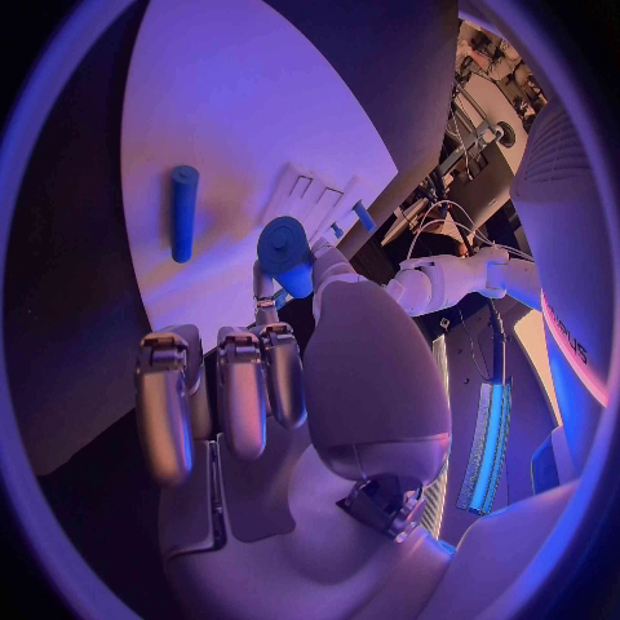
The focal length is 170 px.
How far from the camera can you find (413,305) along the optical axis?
12.57 inches

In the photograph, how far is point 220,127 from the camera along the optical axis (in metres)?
0.062

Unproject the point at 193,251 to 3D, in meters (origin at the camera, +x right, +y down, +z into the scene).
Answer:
(-0.085, -0.036, 0.114)

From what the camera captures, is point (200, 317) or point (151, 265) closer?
point (151, 265)

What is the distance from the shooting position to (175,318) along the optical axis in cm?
15.5

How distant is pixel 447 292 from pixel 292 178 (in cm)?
39.0

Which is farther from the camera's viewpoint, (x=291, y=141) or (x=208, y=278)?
(x=208, y=278)

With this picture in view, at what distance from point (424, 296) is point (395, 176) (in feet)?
0.688

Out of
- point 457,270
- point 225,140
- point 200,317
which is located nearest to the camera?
point 225,140

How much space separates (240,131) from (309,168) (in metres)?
0.075

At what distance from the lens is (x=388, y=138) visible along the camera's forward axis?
16.4 centimetres

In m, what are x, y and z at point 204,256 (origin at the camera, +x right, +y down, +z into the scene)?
(-0.084, -0.036, 0.129)

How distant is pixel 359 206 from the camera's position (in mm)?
242

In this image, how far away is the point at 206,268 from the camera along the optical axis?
5.53 inches

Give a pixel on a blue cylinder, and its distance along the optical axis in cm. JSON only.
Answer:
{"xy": [181, 212], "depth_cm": 7.0}

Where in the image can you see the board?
(246,103)

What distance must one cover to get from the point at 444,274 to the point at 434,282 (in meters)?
0.033

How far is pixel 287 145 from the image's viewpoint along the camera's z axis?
0.099 metres

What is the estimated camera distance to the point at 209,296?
180 mm
